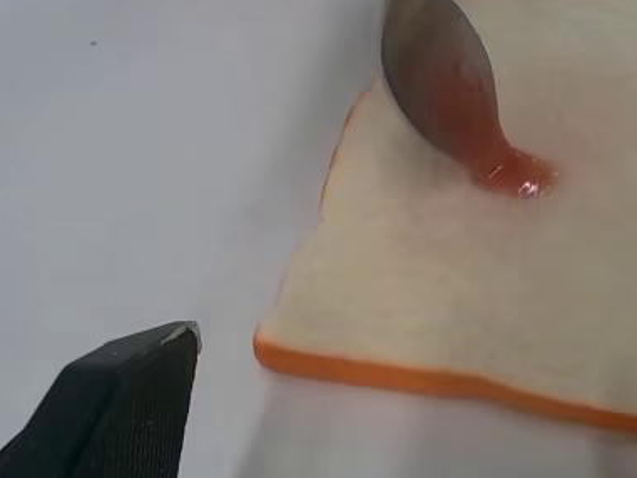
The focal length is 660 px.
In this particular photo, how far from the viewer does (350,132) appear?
0.193 m

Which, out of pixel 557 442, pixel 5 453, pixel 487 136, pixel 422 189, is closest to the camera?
pixel 5 453

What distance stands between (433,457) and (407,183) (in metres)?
0.074

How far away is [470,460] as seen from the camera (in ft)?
0.439

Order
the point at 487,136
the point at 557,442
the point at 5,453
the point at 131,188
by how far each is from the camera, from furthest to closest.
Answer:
the point at 131,188, the point at 487,136, the point at 557,442, the point at 5,453

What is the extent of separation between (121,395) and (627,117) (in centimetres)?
14.8

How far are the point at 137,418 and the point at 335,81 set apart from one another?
0.531 feet

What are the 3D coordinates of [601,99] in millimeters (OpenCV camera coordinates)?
(76, -38, 175)

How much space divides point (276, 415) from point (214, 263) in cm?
5.2

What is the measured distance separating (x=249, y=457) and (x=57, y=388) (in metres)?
0.084

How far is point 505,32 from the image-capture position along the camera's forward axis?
0.641 ft

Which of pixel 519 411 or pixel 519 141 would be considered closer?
pixel 519 411

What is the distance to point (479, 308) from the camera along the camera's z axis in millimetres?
150

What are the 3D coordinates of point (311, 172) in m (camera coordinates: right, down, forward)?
(-0.002, -0.019, 0.198)

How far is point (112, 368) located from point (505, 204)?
0.115 meters

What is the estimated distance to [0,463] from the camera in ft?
0.215

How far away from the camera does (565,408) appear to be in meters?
0.129

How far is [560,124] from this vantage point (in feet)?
0.571

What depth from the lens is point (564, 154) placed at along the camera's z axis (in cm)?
16.8

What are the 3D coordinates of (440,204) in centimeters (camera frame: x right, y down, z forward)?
(3.2, -0.9, 17.1)

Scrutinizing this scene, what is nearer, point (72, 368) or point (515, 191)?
point (72, 368)

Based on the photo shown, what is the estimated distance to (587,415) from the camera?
12.7cm
